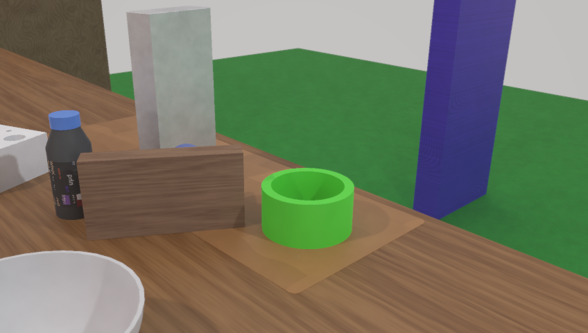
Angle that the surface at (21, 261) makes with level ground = 80 degrees
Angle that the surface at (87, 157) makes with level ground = 0 degrees
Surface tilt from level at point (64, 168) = 90 degrees
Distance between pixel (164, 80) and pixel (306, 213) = 0.227 m
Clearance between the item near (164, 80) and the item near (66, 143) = 0.059 m
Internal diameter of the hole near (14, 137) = 0.025 m
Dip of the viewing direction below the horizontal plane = 21 degrees
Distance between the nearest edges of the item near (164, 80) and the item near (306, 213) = 0.131 m
